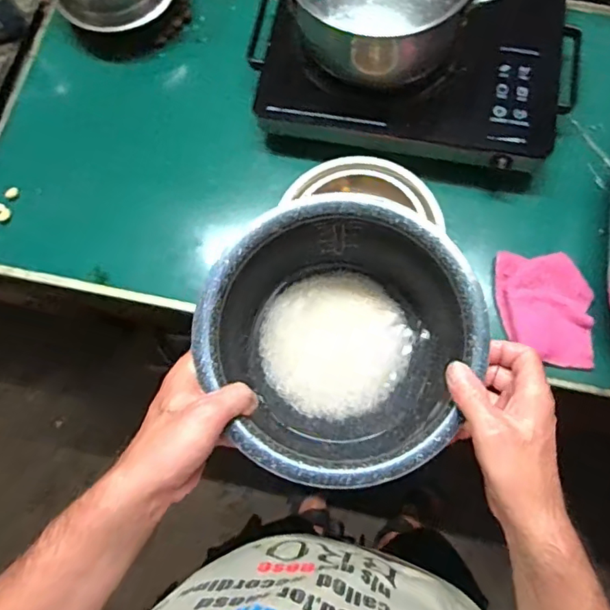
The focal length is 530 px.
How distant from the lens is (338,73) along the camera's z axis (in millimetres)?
686

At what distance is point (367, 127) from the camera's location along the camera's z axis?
0.74 metres

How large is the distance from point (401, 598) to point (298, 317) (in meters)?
0.26

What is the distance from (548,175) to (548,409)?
483 millimetres

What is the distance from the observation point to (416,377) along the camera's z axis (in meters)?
0.52

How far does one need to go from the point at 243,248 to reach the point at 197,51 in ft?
1.98

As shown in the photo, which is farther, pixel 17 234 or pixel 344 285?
pixel 17 234

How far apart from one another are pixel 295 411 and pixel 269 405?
26 mm

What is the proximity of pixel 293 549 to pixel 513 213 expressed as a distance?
530 millimetres

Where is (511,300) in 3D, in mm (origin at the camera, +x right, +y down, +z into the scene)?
(260, -5, 646)

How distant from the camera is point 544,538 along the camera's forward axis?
33.9cm

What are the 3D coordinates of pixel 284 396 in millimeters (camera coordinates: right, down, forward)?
(-17, 89, 523)

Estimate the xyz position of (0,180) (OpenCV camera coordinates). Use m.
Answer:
(-0.419, -0.173, 0.781)

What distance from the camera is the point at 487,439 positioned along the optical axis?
35.6 centimetres

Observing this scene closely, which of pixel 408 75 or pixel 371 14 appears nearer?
pixel 371 14

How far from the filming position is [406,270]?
528 millimetres

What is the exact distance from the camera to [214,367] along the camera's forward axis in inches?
16.84

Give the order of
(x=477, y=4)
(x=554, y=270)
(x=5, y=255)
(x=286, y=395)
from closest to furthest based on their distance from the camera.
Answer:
(x=286, y=395)
(x=477, y=4)
(x=554, y=270)
(x=5, y=255)

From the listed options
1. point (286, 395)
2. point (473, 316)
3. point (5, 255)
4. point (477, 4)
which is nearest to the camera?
point (473, 316)

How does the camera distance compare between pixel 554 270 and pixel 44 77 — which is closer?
pixel 554 270

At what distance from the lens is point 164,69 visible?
903mm

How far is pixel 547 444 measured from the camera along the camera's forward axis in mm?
352
